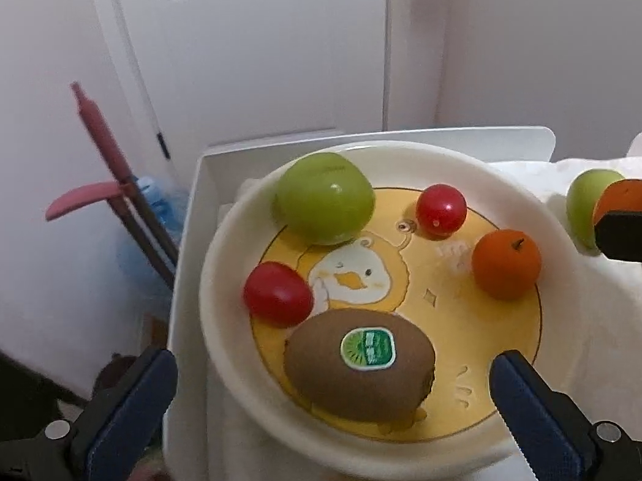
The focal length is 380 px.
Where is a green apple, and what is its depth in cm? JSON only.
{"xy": [325, 199], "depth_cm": 18.9}
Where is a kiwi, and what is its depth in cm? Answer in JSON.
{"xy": [362, 365], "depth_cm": 13.6}
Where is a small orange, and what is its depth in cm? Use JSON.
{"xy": [506, 259], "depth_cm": 17.9}
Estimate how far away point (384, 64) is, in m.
1.057
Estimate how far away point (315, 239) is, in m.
0.201
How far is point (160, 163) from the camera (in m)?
1.187
